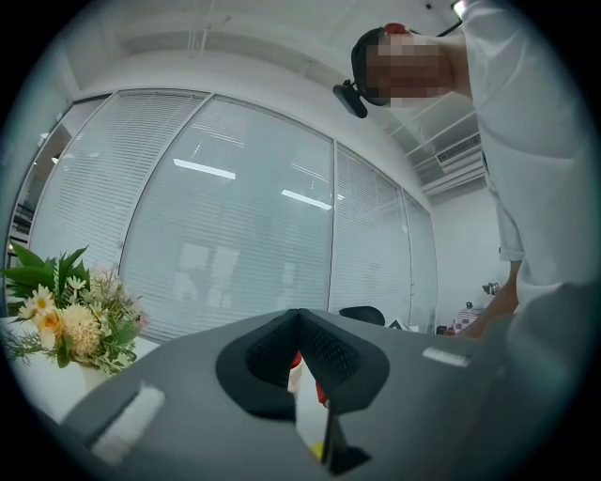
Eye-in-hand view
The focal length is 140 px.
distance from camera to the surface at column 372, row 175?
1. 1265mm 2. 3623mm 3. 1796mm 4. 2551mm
1.
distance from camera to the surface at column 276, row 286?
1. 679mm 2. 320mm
1.
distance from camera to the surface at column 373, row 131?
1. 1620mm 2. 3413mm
1.
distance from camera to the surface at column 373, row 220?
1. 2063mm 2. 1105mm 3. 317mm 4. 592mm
2.
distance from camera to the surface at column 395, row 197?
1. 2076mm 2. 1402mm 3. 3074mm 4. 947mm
2.
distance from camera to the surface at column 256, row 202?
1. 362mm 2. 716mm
2.
